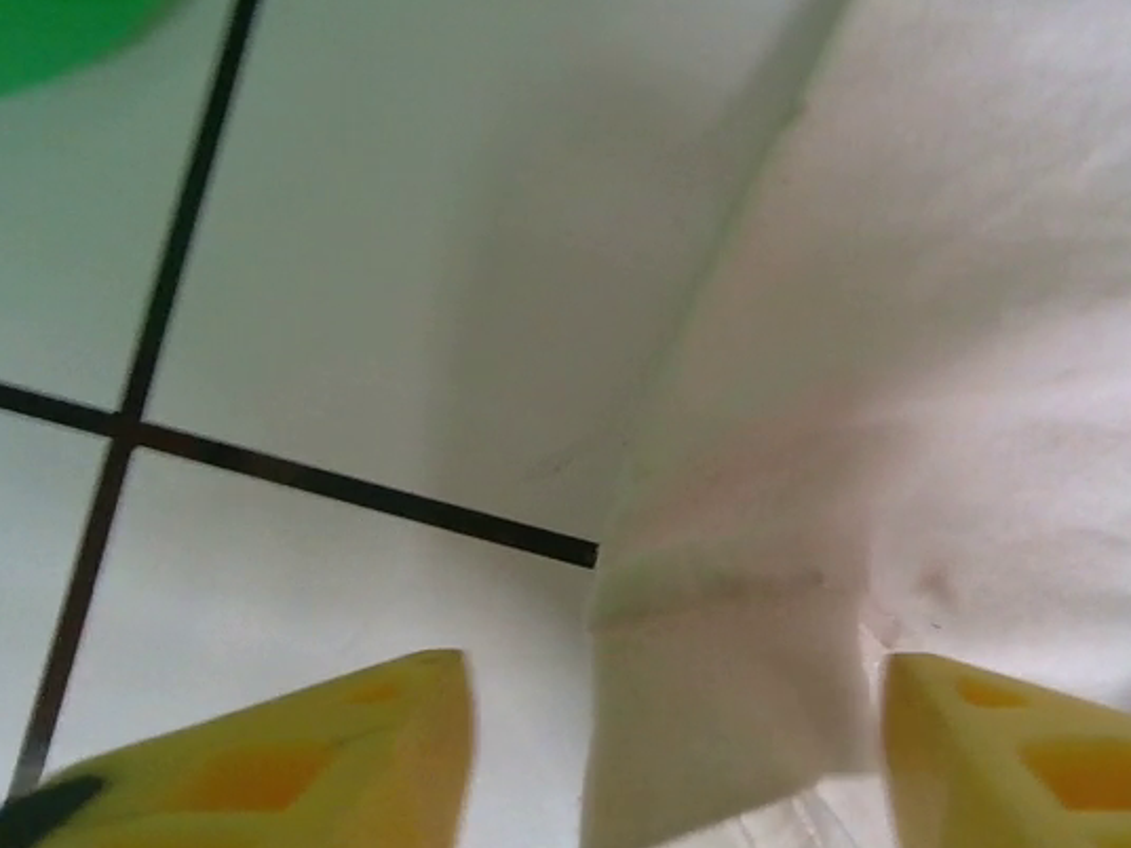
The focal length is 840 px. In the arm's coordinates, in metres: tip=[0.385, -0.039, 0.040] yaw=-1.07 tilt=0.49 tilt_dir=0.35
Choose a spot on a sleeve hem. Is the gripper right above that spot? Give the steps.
Sleeve hem: at (720, 661)
Where the gripper would land: (658, 629)
Offset right in the image: about 0.009 m
Offset up in the image: about -0.005 m
Image right, in the arm's axes = (cos(yaw), sin(yaw)) = (cos(-1.07), sin(-1.07)) = (0.480, -0.877)
Image up, in the arm's axes = (-sin(yaw), cos(yaw)) = (0.877, 0.480)
Move = offset right * image right + offset up * image up = 0.009 * (0.480, -0.877) + (-0.005) * (0.877, 0.480) = (0.000, -0.010) m
Goal = tip + move = (0.385, -0.039) + (0.000, -0.010) = (0.385, -0.049) m
Distance to move = sqrt(0.000^2 + (-0.010)^2) = 0.010 m
Lined up (within 0.02 m)? 0.010 < 0.02, so yes
